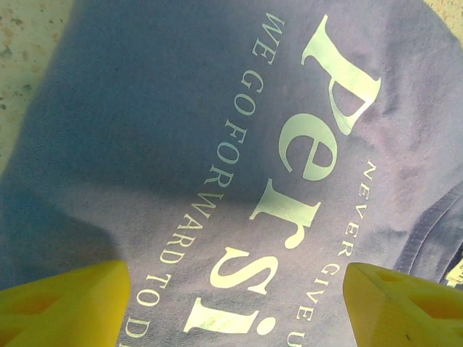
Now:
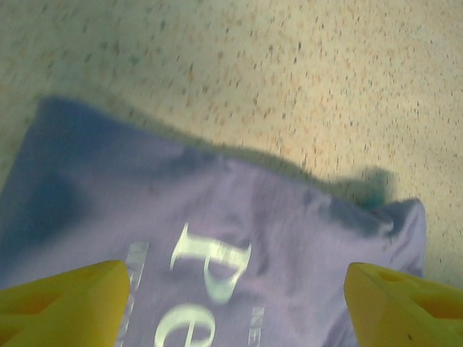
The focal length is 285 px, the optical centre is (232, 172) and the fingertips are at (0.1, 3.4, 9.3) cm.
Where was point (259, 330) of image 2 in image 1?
[368, 188]
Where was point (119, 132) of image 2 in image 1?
out of view
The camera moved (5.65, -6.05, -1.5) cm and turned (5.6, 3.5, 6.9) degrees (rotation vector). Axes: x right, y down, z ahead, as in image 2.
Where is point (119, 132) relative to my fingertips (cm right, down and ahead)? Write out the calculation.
Same point in image 1: out of view, so can't triangulate
Depth by eye ≈ 12.6 cm
Right of the camera = (x - centre x) * depth / focal length = (119 - 232) * 12.6 / 285 = -5.0 cm
Down from the camera = (y - centre y) * depth / focal length = (132 - 172) * 12.6 / 285 = -1.8 cm
Offset = (right, down, depth) - fingertips = (-5.0, -1.8, 12.6) - (0.1, 3.4, 9.3) = (-5.1, -5.2, 3.3) cm
Between the fingers? no
